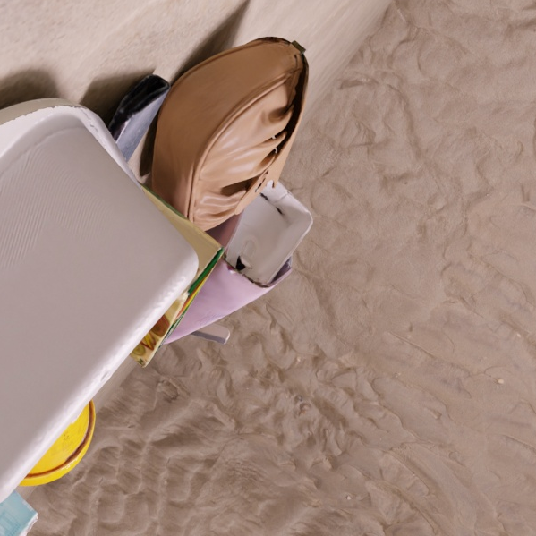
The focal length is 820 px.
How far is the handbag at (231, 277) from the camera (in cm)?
91.3
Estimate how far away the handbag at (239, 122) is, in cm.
74.5
